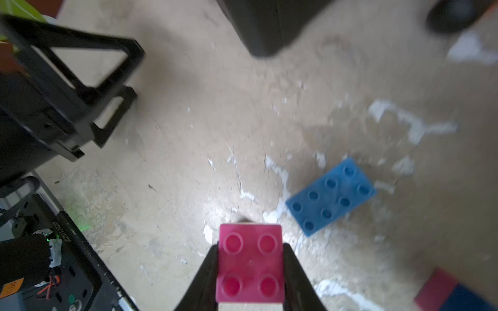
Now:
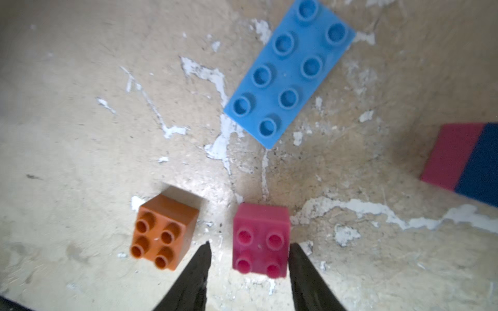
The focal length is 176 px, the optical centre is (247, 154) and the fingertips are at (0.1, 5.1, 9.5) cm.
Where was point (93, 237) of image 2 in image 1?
[170, 240]
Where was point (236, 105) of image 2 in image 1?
[294, 205]
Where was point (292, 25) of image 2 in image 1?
[339, 174]
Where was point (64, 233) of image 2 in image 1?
[154, 230]
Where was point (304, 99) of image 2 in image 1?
[337, 217]
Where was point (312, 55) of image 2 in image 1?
[346, 196]
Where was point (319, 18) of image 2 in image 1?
[356, 177]
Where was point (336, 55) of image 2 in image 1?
[361, 201]
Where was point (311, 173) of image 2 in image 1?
[331, 261]
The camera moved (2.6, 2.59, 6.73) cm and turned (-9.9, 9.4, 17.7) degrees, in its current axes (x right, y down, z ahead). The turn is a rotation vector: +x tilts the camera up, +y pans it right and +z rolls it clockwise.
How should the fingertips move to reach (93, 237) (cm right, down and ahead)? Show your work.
Match in image 1: (170, 240)
Lens distortion: small
Corrected for the turn = (170, 240) rotated by (9.9, -9.4, -17.7) degrees = (167, 233)
Parallax in x = 167 − 93 = 74 px
Pixels from centre = 167 − 247 = -80 px
Depth = (focal length × move right − pixels from centre × move ahead) / parallax = (176 × 2.6 − (-80) × 6.73) / 74 = (457.6 − (-538.4)) / 74 = 996 / 74 = 13.5 cm
Right of the camera ≈ -11.9 cm
Down from the camera ≈ 6.0 cm
Offset = (right, down, depth) − fingertips = (-11.9, 6.0, 13.5) − (0.1, 5.1, 9.5) = (-12.0, 0.9, 4.0) cm
Is that point where the fingertips would close? no
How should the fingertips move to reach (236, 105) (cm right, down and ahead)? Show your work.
Match in image 1: (294, 205)
Lens distortion: small, but non-square pixels can throw off triangulation
Depth by eye ≈ 8.8 cm
Right of the camera ≈ -0.6 cm
Down from the camera ≈ -2.3 cm
Offset = (right, down, depth) − fingertips = (-0.6, -2.3, 8.8) − (0.1, 5.1, 9.5) = (-0.7, -7.4, -0.7) cm
Is that point where the fingertips would close? no
